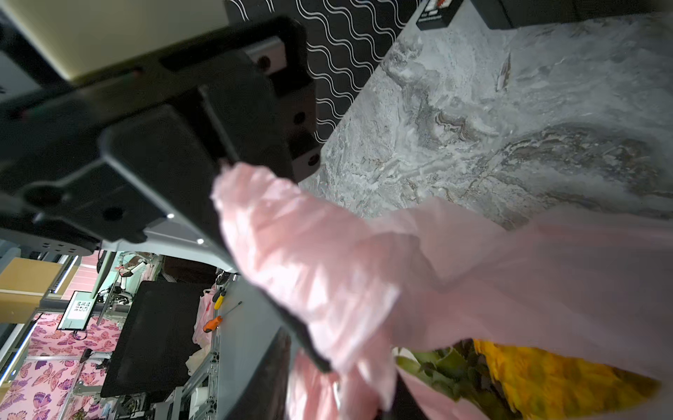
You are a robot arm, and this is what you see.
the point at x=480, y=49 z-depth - 348mm
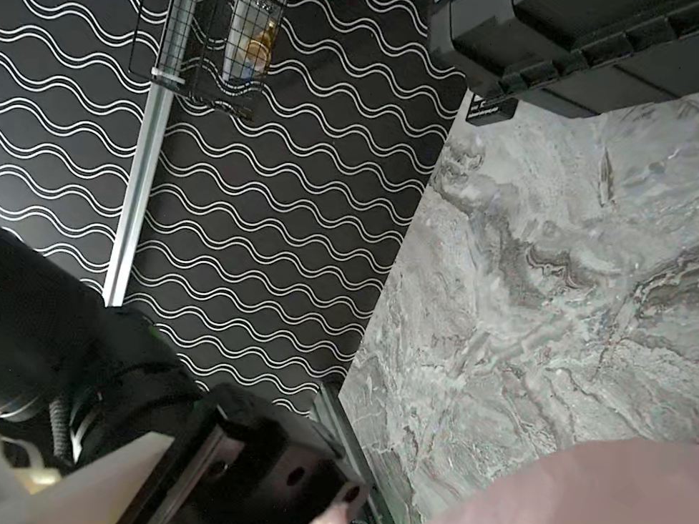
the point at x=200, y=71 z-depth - 635mm
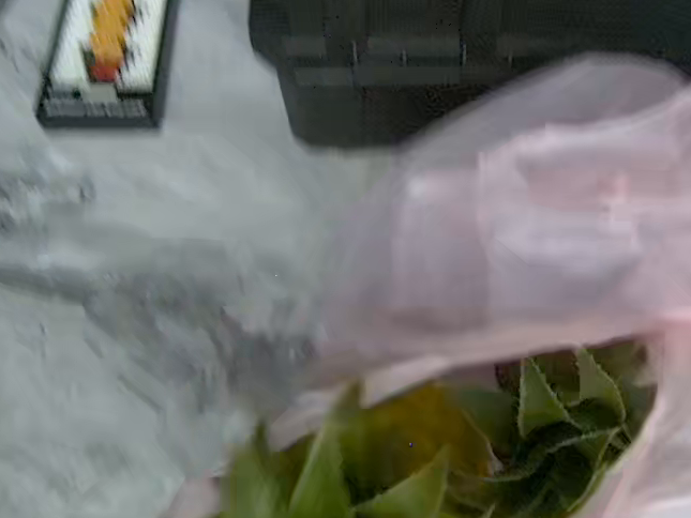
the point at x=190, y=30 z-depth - 556mm
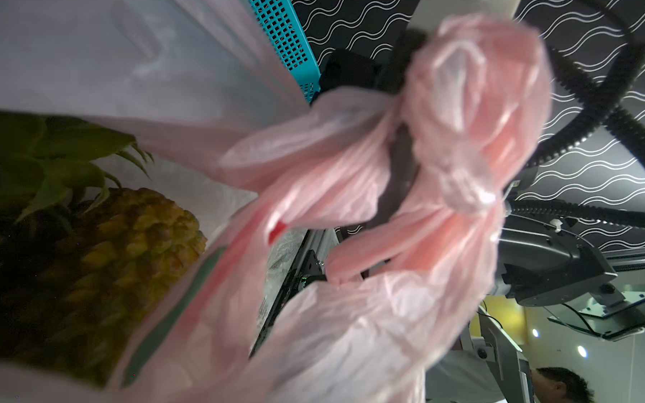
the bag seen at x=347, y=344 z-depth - 81mm
